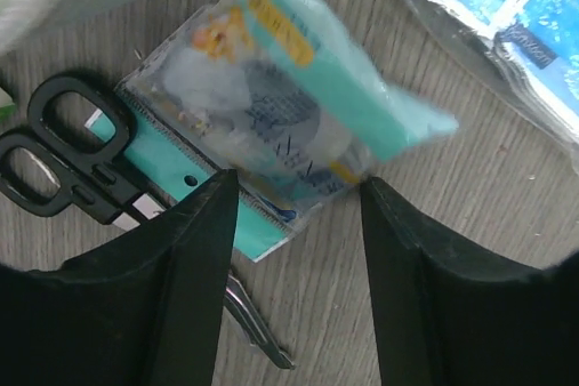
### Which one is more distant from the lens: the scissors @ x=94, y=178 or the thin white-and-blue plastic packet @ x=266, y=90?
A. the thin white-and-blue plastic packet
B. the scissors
B

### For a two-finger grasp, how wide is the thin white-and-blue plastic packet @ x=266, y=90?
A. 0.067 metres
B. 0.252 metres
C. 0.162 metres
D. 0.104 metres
A

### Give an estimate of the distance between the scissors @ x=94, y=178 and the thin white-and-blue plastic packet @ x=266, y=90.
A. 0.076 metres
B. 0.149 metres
A

